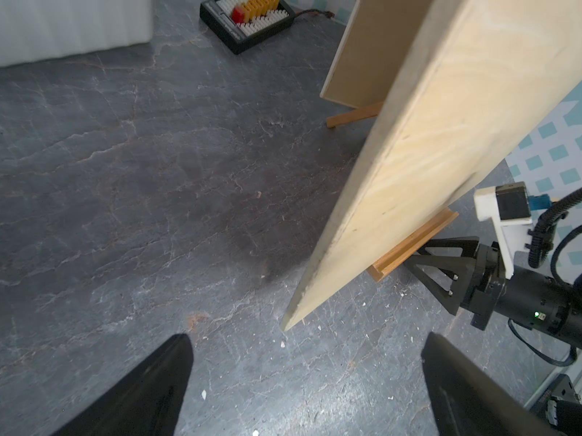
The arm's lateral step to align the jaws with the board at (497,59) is 7.2 cm to the right.
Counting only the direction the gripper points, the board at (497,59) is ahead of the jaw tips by 4.3 cm.
